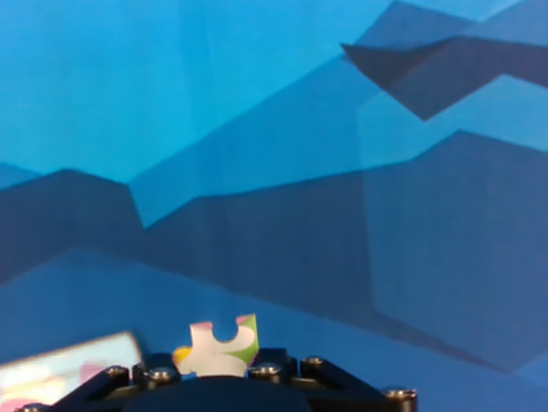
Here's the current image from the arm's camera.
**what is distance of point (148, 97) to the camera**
28.8 centimeters.

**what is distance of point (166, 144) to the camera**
29.3 centimeters.

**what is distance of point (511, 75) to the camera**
29.6 centimeters.

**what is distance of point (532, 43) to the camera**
29.3 centimeters.

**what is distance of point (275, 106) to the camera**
29.2 centimeters.

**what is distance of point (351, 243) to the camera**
30.8 centimeters.

